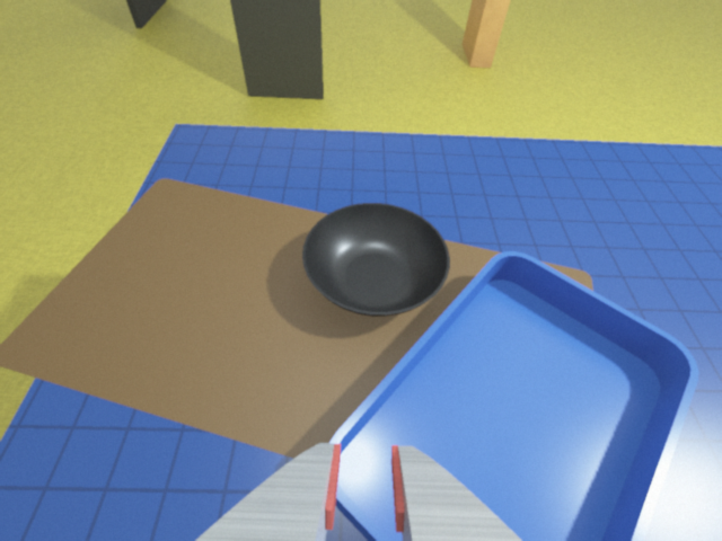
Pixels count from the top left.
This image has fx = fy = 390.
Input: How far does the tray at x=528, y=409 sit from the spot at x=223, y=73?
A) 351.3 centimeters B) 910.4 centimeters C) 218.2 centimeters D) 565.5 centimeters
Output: C) 218.2 centimeters
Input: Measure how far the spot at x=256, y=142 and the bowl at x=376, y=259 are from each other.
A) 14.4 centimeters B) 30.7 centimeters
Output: B) 30.7 centimeters
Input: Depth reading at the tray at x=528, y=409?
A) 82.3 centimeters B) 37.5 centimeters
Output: B) 37.5 centimeters
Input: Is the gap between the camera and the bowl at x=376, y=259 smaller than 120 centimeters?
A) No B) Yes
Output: B) Yes
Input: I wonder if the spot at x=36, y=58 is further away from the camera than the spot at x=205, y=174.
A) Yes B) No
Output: A) Yes
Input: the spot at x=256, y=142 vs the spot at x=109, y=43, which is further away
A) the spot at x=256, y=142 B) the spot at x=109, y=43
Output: B) the spot at x=109, y=43
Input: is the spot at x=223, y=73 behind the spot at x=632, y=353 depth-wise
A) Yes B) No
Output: A) Yes
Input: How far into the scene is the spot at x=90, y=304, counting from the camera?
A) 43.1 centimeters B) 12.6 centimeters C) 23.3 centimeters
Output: A) 43.1 centimeters
